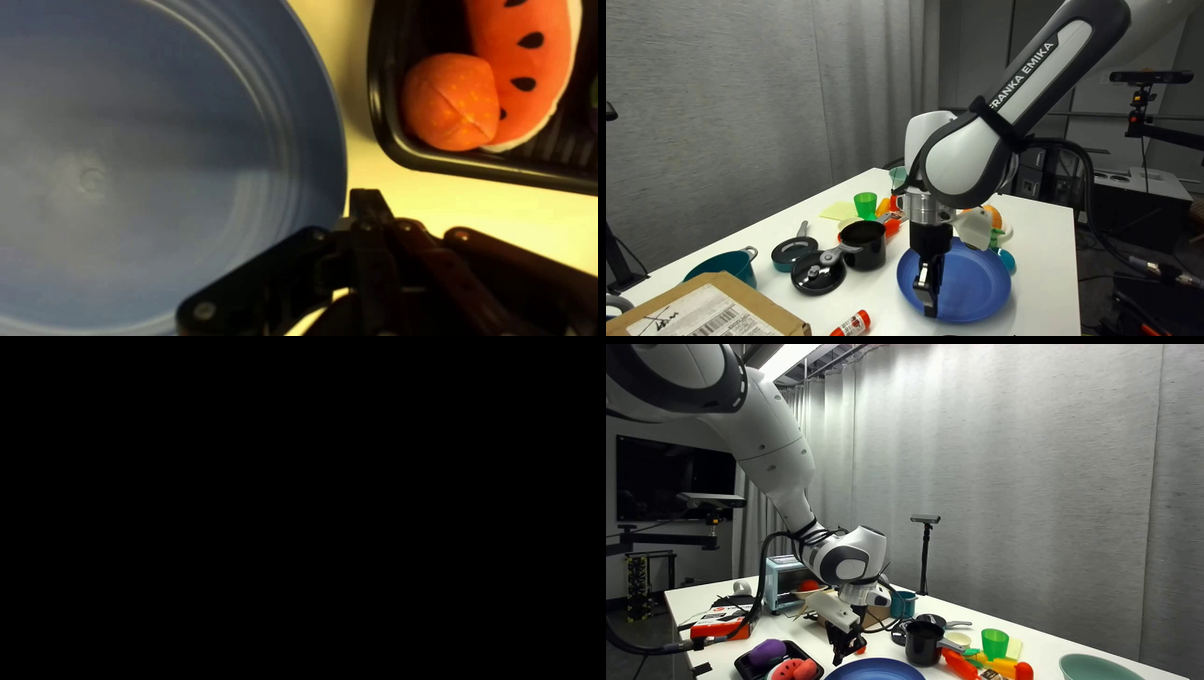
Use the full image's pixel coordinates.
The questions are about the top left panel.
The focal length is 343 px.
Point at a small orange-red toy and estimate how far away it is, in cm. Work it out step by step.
Pixel: (448, 102)
Edge pixels: (401, 102), (499, 102)
Apparent size = 499 - 401 = 98 px
Real size ~ 4.8 cm
Distance from the camera = focal length * real size / apparent size = 343 * 4.8 / 98 = 16.8 cm
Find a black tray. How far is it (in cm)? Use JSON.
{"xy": [490, 170], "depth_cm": 20.6}
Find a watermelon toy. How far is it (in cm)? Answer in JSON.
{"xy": [527, 60], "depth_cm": 17.1}
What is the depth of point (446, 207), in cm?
23.6
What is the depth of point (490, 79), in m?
0.173
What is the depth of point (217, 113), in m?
0.183
